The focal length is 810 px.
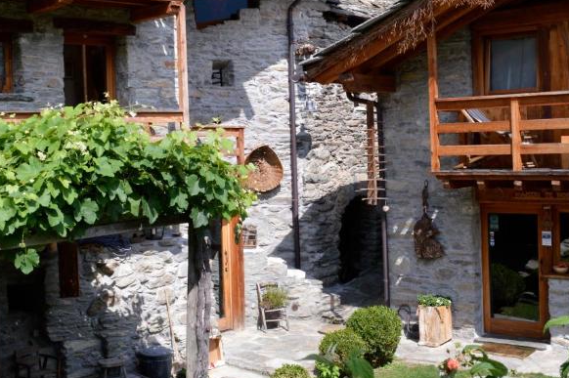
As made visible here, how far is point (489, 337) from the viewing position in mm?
12831

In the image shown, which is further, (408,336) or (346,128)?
(346,128)

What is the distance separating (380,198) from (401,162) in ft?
2.97

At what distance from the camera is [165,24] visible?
12.9 m

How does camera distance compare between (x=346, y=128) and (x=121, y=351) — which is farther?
(x=346, y=128)

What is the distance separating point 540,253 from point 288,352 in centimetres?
422

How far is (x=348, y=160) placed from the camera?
56.1ft

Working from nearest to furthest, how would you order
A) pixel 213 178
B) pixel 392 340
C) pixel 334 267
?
pixel 213 178
pixel 392 340
pixel 334 267

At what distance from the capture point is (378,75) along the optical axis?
13070 millimetres

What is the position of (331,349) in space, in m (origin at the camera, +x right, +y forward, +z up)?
(0.65, 11.06, -2.16)

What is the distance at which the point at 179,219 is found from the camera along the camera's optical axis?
977cm

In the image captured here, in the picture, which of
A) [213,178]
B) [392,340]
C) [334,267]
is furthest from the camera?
[334,267]

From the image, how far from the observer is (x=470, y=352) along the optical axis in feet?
8.83

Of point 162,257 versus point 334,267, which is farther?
point 334,267

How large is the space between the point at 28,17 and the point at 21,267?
182 inches

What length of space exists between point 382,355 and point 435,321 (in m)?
1.48

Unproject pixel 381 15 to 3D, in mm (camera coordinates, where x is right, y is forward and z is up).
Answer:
(1489, 12182, 2663)

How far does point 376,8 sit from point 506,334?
10342 millimetres

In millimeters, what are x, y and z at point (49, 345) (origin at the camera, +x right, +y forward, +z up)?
(-3322, 11786, -2205)

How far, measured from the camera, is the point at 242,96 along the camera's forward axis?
607 inches

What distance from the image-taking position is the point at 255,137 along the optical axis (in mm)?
15629

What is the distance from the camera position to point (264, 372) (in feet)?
39.0

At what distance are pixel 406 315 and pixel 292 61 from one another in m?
5.43
